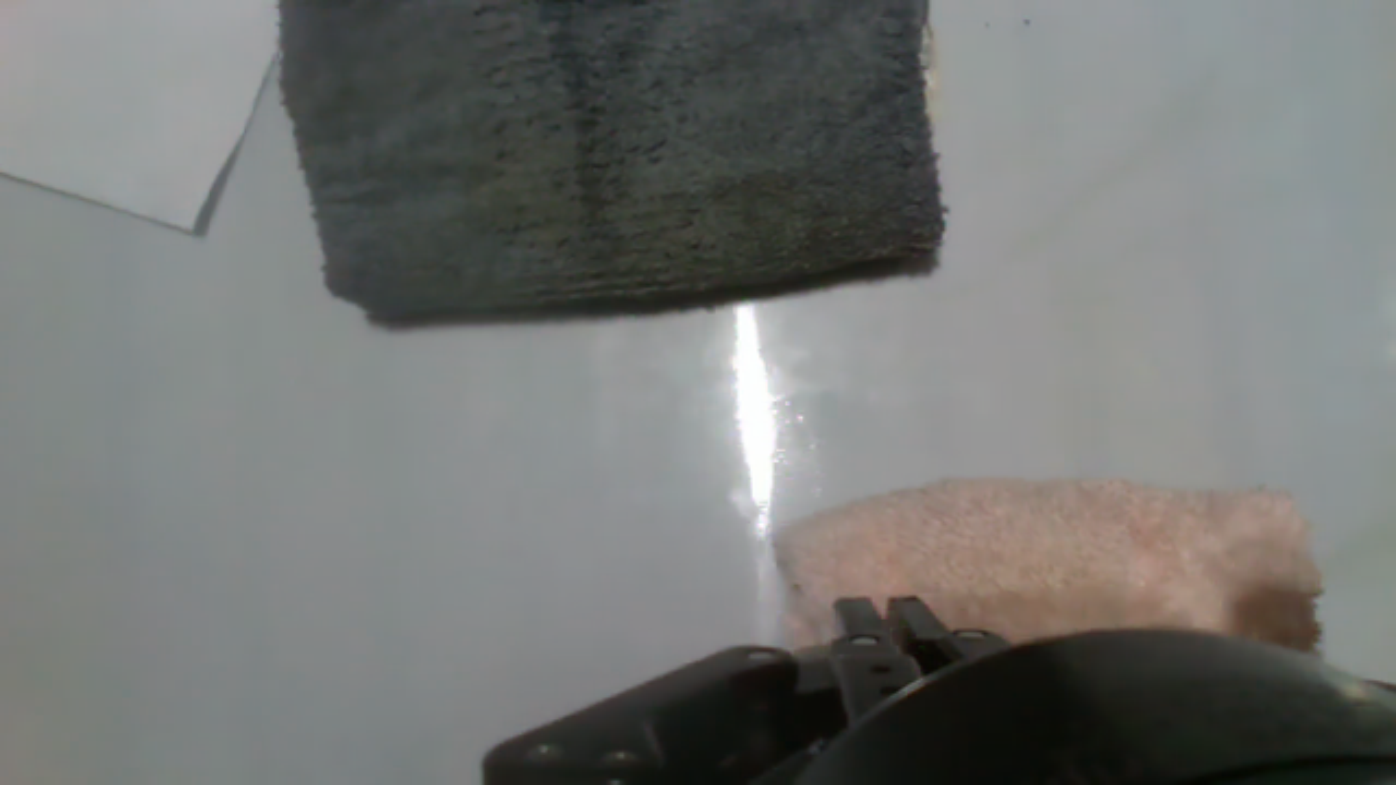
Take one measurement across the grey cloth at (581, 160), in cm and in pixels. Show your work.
Real size: about 18.6 cm
Edge pixels: (302, 160), (934, 160)
Apparent size = 934 - 302 = 632 px
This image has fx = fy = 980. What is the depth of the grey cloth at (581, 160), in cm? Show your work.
Distance from the camera = focal length * real size / apparent size = 980 * 18.6 / 632 = 28.8 cm
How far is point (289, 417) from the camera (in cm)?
33.2
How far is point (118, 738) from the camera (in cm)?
32.2
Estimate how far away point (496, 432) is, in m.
0.33
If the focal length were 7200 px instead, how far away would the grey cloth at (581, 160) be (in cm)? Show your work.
Distance from the camera = focal length * real size / apparent size = 7200 * 18.6 / 632 = 211.9 cm
